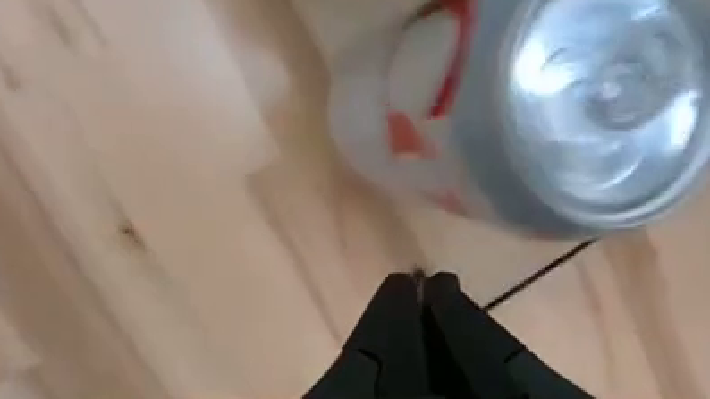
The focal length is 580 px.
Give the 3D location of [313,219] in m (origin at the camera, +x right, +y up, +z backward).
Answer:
(-0.019, -0.009, -0.266)

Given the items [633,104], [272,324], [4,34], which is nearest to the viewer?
[633,104]

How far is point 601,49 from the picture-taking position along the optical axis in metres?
0.12

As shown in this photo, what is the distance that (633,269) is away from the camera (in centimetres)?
32.5

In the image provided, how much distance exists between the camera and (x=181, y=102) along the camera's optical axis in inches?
9.58

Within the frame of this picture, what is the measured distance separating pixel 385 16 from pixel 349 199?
8.3cm

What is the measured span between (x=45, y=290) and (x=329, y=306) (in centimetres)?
12.0

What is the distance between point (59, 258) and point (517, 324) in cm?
22.1

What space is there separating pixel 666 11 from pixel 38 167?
22.1 centimetres

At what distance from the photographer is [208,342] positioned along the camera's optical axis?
0.26 meters

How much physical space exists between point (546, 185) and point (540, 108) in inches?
0.63

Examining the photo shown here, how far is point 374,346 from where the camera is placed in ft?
0.24

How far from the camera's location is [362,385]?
64 mm

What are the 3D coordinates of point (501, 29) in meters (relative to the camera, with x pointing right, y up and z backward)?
(0.029, 0.034, -0.115)

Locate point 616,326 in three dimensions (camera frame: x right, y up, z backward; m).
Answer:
(0.149, -0.072, -0.325)

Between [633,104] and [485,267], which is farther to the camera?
[485,267]

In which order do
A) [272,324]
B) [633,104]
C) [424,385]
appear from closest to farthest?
[424,385] < [633,104] < [272,324]

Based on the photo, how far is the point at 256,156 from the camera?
0.836 ft

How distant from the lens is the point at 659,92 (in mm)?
123

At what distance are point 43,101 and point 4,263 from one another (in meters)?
0.07

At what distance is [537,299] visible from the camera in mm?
306

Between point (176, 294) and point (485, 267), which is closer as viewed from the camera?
point (176, 294)

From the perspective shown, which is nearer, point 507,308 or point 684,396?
point 507,308
